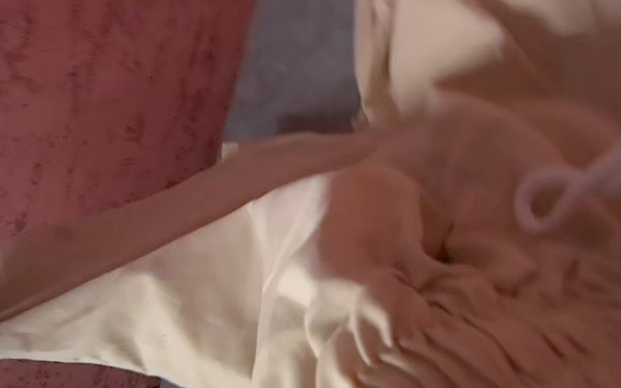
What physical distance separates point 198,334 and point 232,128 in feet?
1.52

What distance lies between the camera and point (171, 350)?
0.977ft

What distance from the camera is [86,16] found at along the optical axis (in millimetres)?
689

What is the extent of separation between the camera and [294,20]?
602mm

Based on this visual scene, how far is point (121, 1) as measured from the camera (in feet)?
2.31

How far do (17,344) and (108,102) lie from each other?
44.5 centimetres

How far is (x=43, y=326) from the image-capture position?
33.1 centimetres

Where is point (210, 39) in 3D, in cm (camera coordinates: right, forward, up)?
(-15.0, 77.0, 22.4)

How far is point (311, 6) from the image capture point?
0.57 meters

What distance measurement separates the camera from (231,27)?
78.1 cm

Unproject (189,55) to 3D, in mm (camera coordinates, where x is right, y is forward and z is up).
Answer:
(-180, 760, 196)

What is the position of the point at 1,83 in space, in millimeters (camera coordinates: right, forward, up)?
(-393, 660, 133)

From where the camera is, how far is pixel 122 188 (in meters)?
0.75

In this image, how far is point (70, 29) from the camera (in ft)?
2.24

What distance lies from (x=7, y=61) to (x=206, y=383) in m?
0.56
